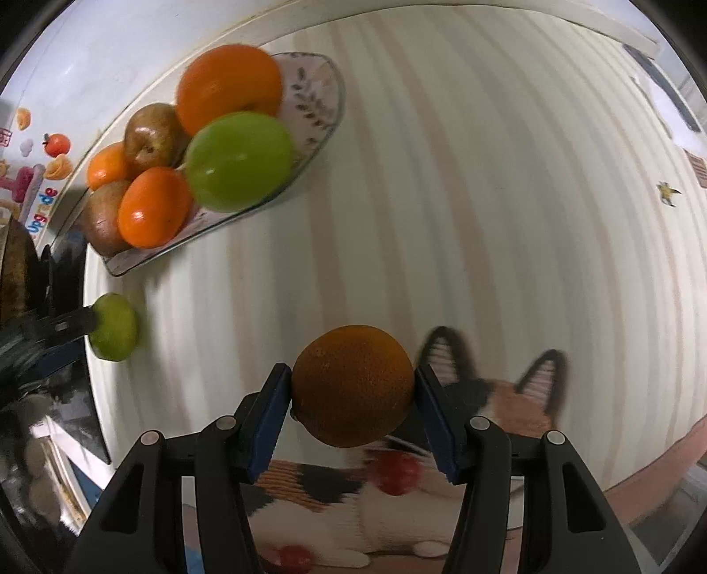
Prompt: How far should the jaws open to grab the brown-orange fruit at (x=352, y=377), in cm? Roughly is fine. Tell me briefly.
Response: The brown-orange fruit at (x=352, y=377) has a width of 5 centimeters.

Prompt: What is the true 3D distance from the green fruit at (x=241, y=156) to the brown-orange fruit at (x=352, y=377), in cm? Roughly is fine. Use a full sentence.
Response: The Euclidean distance from the green fruit at (x=241, y=156) to the brown-orange fruit at (x=352, y=377) measures 11 centimeters.

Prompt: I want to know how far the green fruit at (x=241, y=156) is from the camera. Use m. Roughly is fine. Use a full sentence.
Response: Relative to the camera, the green fruit at (x=241, y=156) sits at a depth of 0.10 meters.

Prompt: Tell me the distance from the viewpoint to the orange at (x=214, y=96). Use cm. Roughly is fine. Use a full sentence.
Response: Relative to the camera, the orange at (x=214, y=96) sits at a depth of 11 centimeters.

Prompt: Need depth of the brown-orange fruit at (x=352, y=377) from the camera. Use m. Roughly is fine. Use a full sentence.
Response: Along the camera's viewing axis, the brown-orange fruit at (x=352, y=377) is 0.09 meters out.

